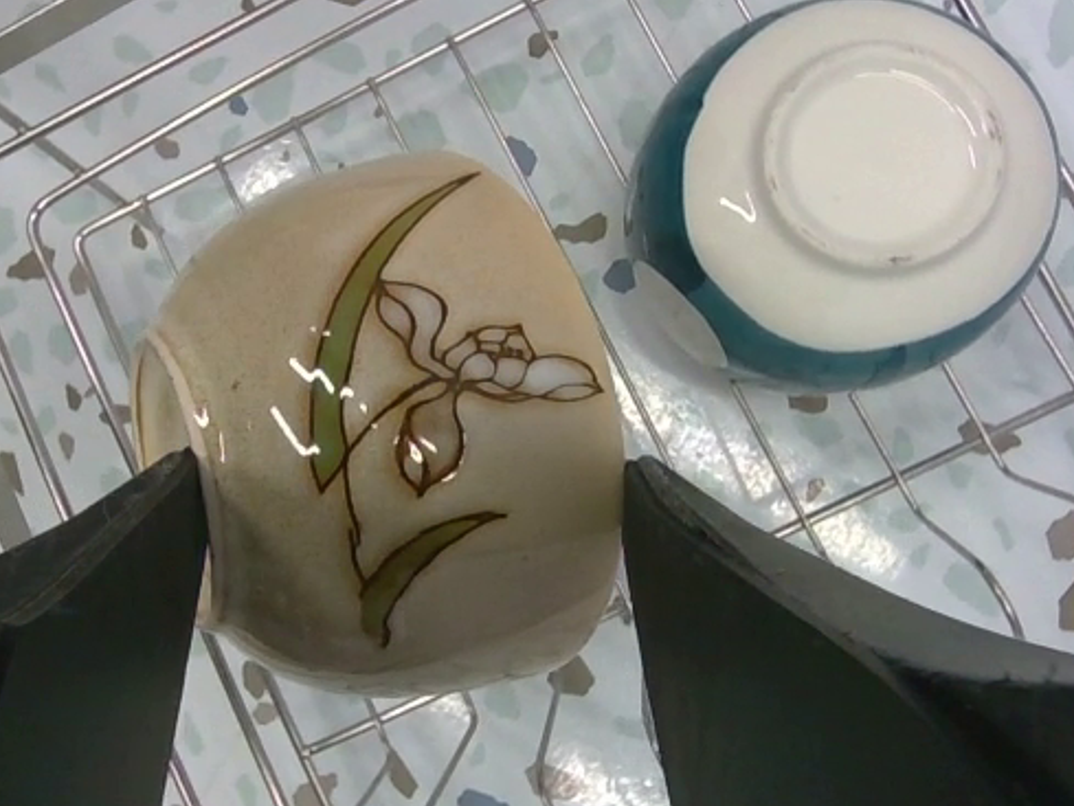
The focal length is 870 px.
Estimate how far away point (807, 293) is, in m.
0.218
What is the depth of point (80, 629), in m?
0.093
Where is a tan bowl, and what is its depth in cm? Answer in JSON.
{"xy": [387, 411], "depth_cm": 13.7}
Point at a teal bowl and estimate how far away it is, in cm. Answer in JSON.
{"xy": [842, 183], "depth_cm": 21.1}
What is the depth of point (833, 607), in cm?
8.0
